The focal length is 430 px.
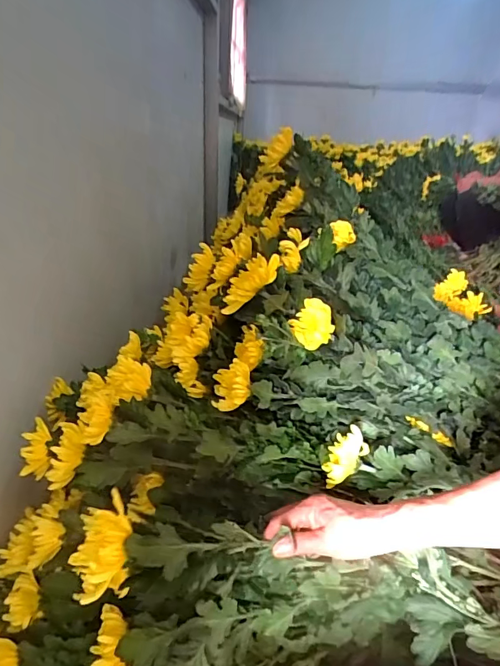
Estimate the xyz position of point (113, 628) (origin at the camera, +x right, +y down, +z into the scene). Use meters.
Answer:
(-0.144, 0.313, 0.458)

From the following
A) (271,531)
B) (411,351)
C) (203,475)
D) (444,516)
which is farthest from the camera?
(411,351)

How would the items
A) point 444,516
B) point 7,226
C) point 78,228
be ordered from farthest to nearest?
point 78,228, point 7,226, point 444,516

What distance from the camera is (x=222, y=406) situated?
1.697ft

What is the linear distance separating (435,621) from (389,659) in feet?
0.350

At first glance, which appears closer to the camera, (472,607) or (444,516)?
(444,516)

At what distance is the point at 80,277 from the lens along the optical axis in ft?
5.183

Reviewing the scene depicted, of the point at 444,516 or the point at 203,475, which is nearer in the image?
the point at 444,516

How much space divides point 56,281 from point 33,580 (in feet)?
4.012

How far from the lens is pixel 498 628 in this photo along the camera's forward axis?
479mm

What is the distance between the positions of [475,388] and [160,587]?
0.582m

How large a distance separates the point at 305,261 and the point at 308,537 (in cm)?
38.5

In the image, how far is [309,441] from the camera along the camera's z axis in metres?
0.557

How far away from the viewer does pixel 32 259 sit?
1.512m

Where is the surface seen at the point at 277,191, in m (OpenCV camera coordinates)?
(0.109, -0.554, 1.690)

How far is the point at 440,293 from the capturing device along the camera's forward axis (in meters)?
1.094

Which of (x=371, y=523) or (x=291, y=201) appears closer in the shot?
(x=371, y=523)

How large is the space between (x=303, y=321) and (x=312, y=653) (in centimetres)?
41.2

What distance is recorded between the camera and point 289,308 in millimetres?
597

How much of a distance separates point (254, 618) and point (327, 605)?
8.8cm

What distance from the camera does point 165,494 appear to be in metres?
0.560

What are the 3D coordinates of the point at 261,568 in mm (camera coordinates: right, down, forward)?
(12, 246, 451)

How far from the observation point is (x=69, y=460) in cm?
49.5
